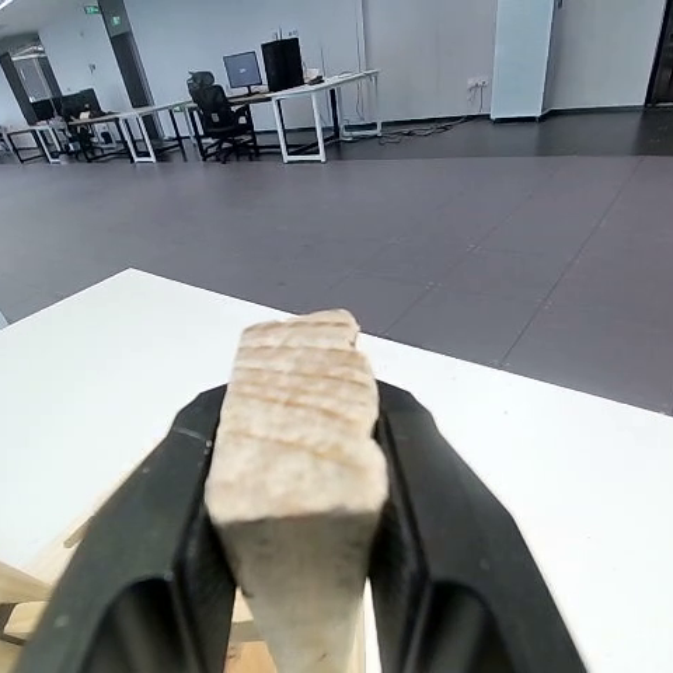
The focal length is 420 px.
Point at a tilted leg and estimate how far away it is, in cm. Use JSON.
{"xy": [296, 421], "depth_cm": 6.9}
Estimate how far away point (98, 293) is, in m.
0.764
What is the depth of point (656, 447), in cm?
31.7
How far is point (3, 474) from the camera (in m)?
0.415
